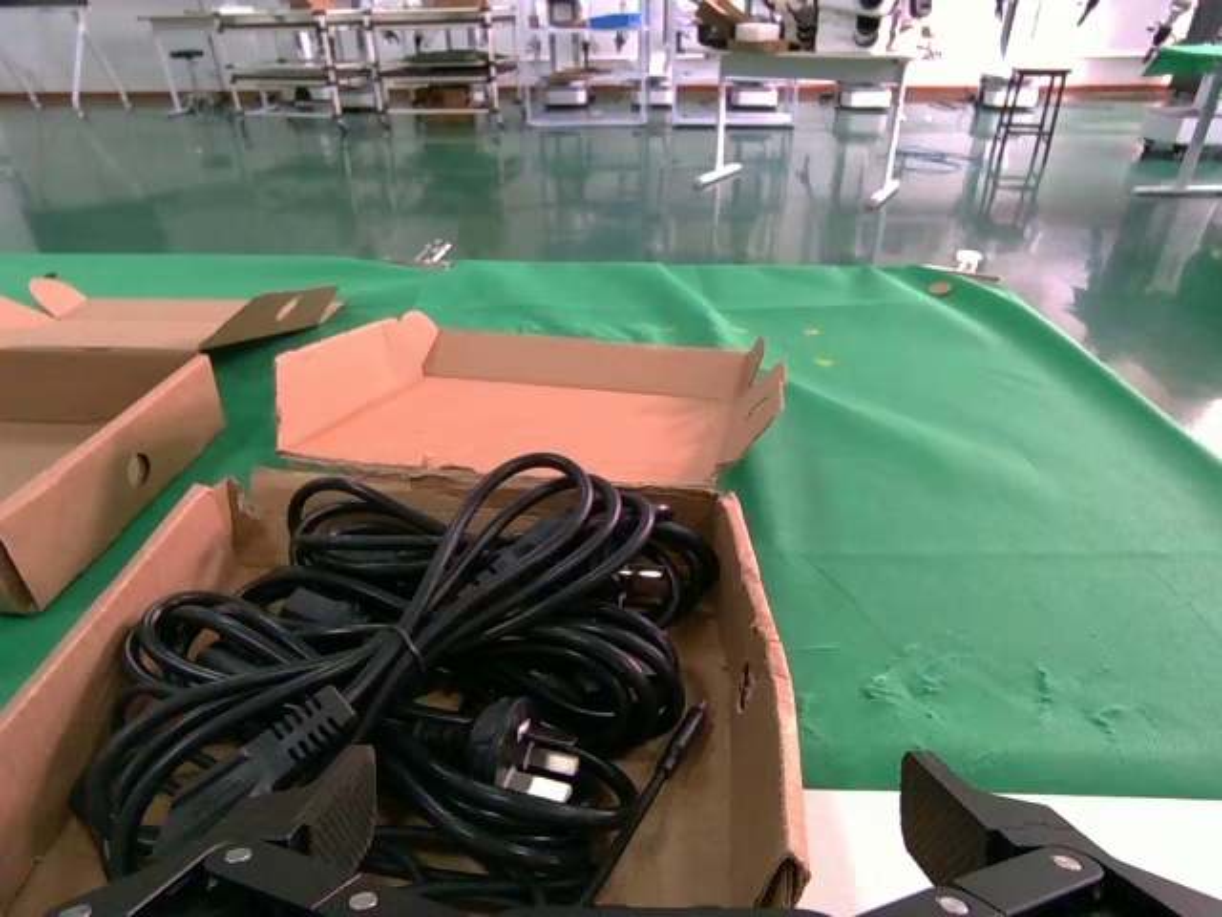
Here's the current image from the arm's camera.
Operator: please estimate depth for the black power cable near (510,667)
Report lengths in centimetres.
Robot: 28.0
